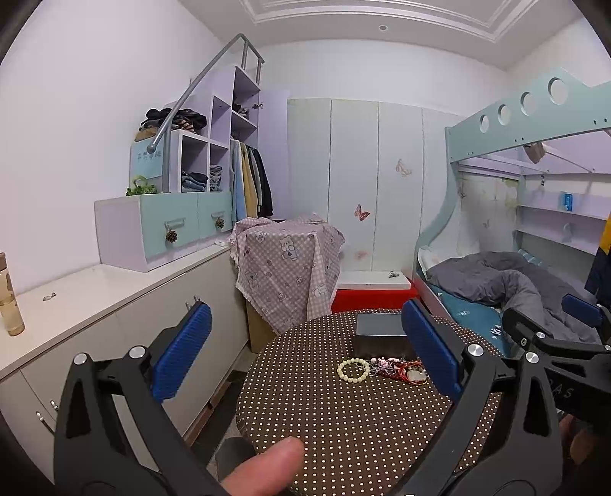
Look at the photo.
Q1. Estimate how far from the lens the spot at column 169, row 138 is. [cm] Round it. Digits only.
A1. 84

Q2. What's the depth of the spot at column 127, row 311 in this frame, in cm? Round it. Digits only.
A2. 52

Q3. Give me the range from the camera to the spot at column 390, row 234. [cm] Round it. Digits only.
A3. 188

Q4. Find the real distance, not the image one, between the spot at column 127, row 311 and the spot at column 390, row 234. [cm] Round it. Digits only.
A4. 184

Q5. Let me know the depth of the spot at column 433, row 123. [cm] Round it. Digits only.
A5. 164

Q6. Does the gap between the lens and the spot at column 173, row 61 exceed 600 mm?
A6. Yep.

